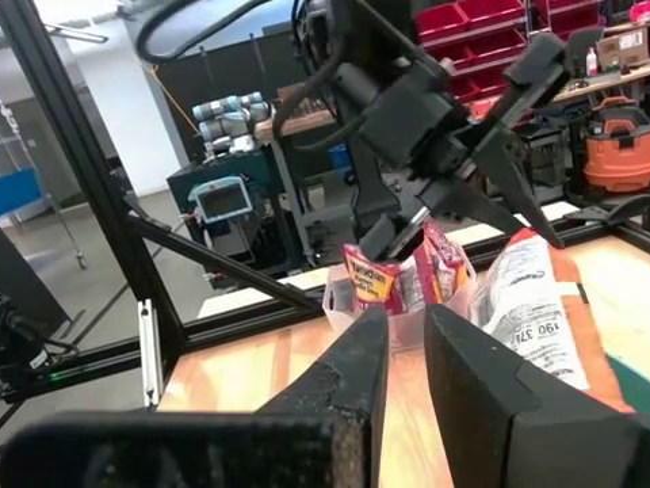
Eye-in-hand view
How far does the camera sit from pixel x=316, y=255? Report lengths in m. 3.009 metres
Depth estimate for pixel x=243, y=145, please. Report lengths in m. 2.677 metres
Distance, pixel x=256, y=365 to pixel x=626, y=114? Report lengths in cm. 292.7 centimetres
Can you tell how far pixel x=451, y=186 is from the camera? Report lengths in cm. 27.6 centimetres
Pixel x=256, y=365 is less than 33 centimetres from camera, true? no
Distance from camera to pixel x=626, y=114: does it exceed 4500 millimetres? no
